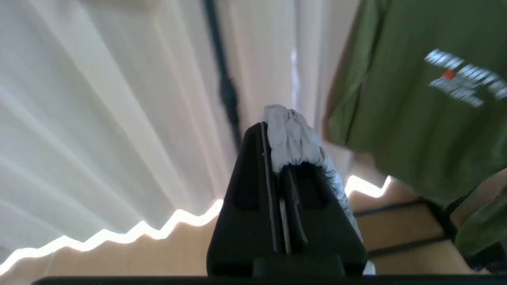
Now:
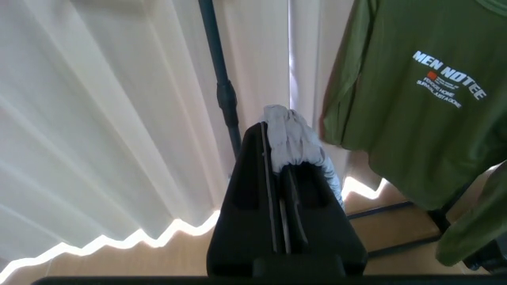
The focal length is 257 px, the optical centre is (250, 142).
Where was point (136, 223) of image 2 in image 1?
[138, 215]
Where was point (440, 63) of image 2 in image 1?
[458, 62]
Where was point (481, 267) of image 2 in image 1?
[484, 269]
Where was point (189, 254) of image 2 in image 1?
[191, 246]
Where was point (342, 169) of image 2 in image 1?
[345, 167]
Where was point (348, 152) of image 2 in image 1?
[351, 151]
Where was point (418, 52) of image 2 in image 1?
[434, 51]
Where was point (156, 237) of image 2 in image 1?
[159, 228]
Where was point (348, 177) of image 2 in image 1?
[351, 176]
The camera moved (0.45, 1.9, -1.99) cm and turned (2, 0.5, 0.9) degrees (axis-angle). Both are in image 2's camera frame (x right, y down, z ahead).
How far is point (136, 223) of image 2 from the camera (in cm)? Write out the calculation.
Match in image 1: (138, 215)
Lens distortion: small
Without the rotation = (138, 215) rotated by (-2, -0.5, -0.9) degrees = (135, 227)
Disparity in y = 227 - 223 = 4 px, too small to triangulate
Depth ≈ 111.4 cm
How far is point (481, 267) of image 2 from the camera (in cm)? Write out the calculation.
Match in image 1: (484, 269)
Lens distortion: too large to triangulate
Depth ≈ 91.3 cm
